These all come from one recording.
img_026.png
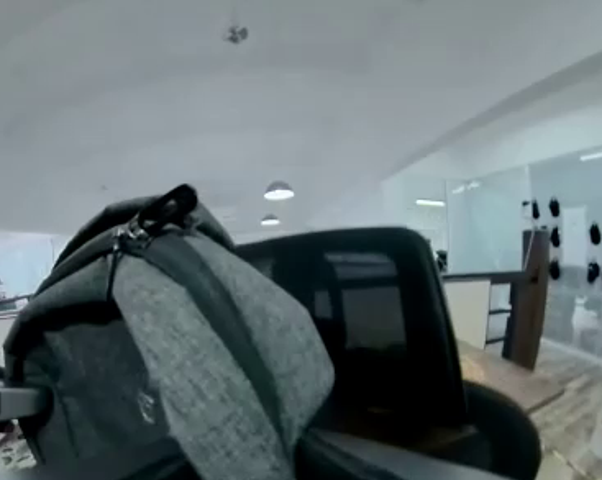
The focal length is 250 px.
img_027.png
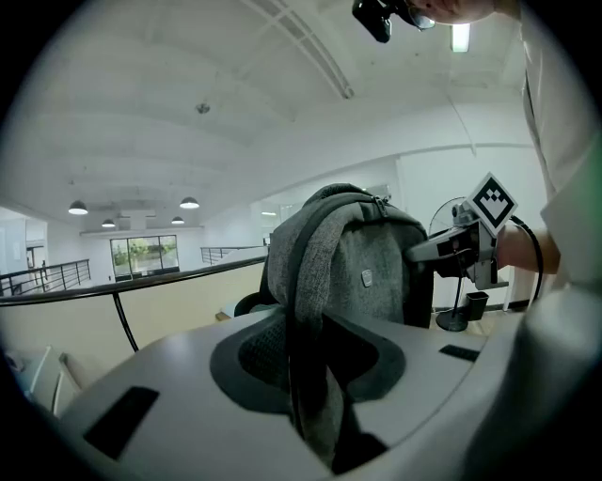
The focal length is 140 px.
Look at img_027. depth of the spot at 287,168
262.8 cm.
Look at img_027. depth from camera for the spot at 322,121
206.5 cm.
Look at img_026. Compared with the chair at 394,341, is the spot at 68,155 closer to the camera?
No.
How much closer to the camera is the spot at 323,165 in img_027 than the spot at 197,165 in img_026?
279.6 cm.
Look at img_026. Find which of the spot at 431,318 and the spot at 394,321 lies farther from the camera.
The spot at 394,321.
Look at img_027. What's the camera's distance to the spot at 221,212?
449.9 cm.
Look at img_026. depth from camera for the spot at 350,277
22.8 cm.
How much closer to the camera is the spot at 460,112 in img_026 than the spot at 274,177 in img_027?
93.4 cm.
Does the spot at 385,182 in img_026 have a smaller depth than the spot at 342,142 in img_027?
No.
